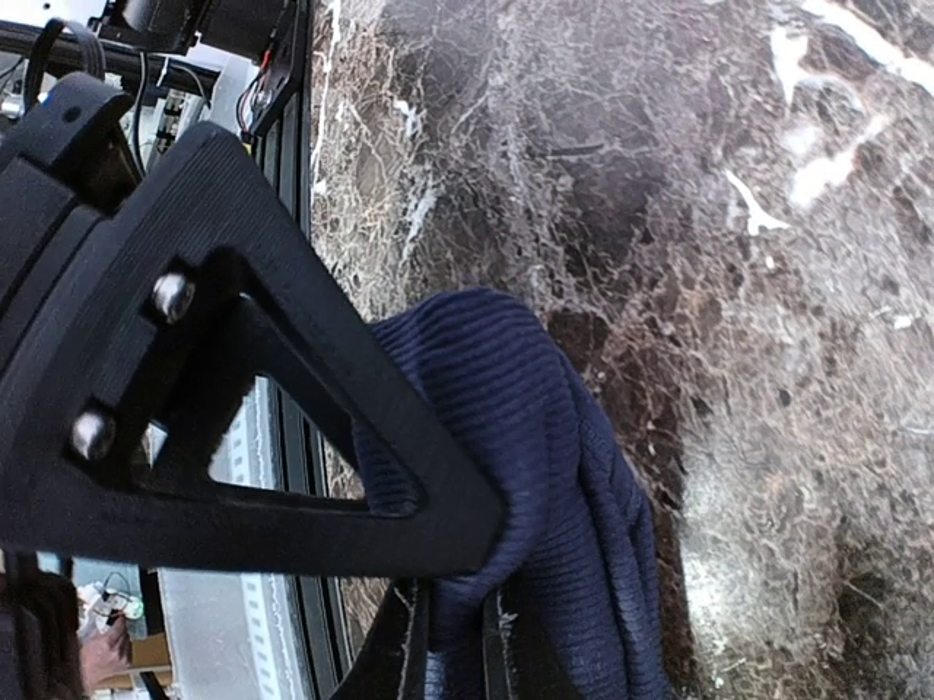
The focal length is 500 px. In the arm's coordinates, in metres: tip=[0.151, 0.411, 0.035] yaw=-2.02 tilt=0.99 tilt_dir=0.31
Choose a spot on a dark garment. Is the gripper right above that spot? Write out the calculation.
Dark garment: pixel (472, 349)
Where the gripper would land: (542, 577)
Gap right in the picture ≈ 0.015 m, after correcting for the viewing angle (in raw pixels, the point is left of the landing spot)
Gap up in the picture ≈ 0.049 m
Picture right, in the arm's axes = (cos(yaw), sin(yaw)) = (cos(-2.02), sin(-2.02)) = (-0.434, -0.901)
Picture up, in the arm's axes = (-sin(yaw), cos(yaw)) = (0.901, -0.434)
Move = gap right * picture right + gap up * picture up = 0.015 * (-0.434, -0.901) + 0.049 * (0.901, -0.434) = (0.038, -0.035) m
New position = tip + move = (0.151, 0.411) + (0.038, -0.035) = (0.189, 0.376) m
Distance to move = sqrt(0.038^2 + (-0.035)^2) = 0.052 m
Lined up (within 0.02 m)? 0.052 >= 0.02, so no
